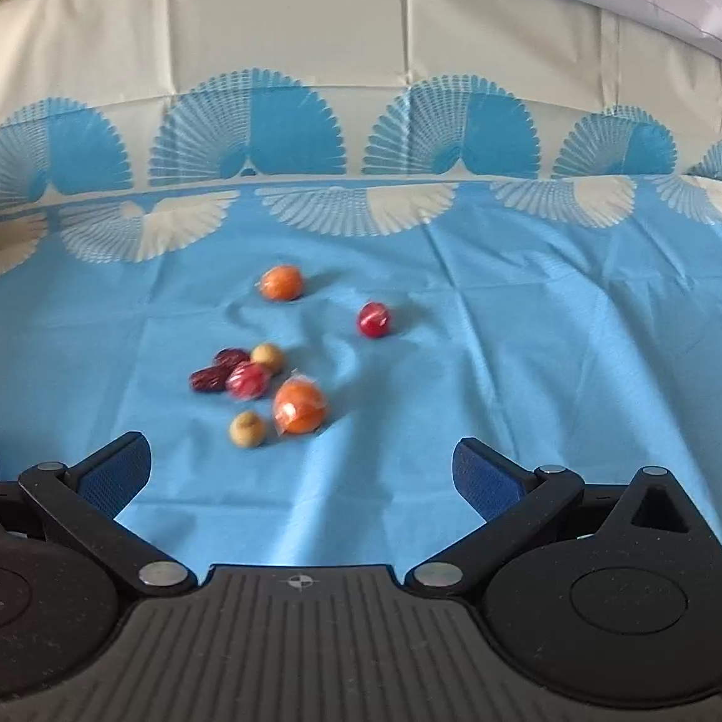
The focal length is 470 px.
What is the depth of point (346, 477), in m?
0.31
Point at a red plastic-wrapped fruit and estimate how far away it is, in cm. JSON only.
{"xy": [249, 380], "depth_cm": 36.6}
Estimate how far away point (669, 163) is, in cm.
58.7
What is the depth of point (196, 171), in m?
0.62
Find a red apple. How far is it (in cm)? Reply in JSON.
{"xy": [373, 318], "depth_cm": 40.6}
